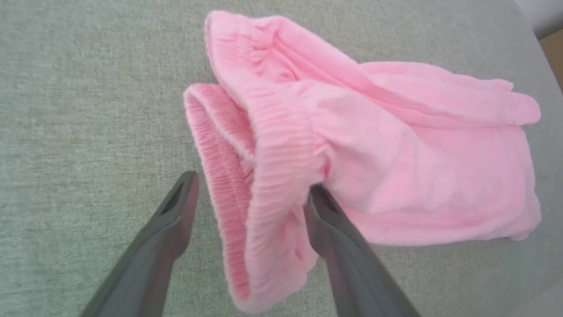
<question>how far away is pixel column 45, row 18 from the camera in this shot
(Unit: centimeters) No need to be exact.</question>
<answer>11 centimeters</answer>
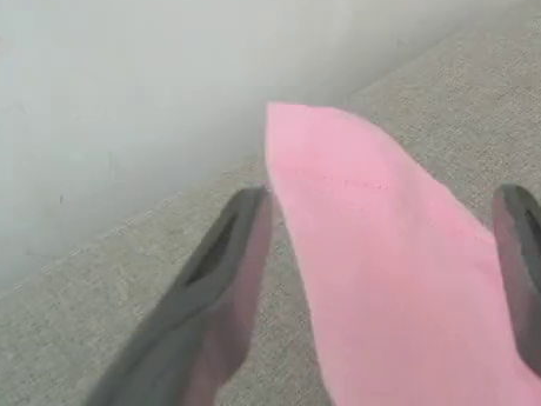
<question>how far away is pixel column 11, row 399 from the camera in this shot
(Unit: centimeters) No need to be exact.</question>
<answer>22 centimeters</answer>
